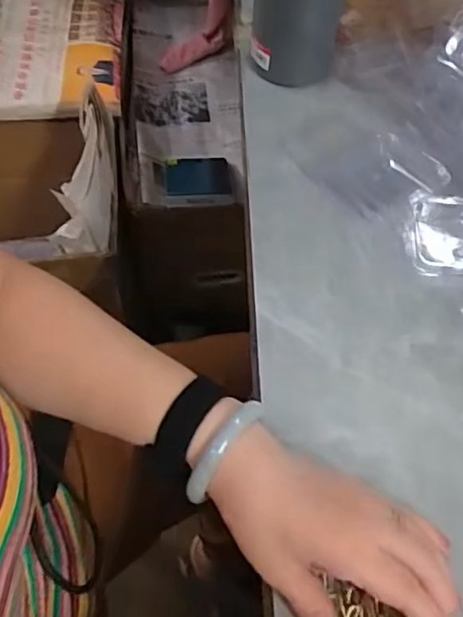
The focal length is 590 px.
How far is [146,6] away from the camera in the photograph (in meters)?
1.178

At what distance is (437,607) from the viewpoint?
1.087 ft

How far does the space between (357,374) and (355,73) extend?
0.294 meters

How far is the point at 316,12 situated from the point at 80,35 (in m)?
0.665

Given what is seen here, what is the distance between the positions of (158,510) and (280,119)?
1.368 ft

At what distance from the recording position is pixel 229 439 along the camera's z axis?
353 mm

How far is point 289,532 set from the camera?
0.330 m

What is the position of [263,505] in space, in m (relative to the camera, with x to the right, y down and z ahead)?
(0.018, 0.106, 0.336)

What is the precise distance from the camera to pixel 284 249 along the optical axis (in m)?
0.478

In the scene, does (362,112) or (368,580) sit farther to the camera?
(362,112)

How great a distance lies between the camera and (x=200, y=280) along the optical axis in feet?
3.621

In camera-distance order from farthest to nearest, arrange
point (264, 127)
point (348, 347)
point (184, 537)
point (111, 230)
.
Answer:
point (184, 537) → point (111, 230) → point (264, 127) → point (348, 347)

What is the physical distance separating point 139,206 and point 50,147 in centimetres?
25.0

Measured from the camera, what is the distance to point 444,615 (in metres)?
0.334

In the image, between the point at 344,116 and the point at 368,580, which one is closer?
the point at 368,580

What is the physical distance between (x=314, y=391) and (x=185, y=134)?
732mm

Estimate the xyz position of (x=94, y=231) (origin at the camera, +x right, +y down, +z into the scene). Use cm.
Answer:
(-19.4, -11.1, 83.0)

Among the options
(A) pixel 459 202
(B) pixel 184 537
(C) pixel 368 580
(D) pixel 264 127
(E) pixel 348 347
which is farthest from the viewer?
(B) pixel 184 537

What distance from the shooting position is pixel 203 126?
1.038 meters

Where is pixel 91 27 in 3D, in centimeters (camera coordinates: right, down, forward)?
(-25.9, -51.7, 102.9)

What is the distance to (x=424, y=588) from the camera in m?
0.328

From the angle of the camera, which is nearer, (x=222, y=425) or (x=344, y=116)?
(x=222, y=425)

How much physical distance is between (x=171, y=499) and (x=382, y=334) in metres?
0.316
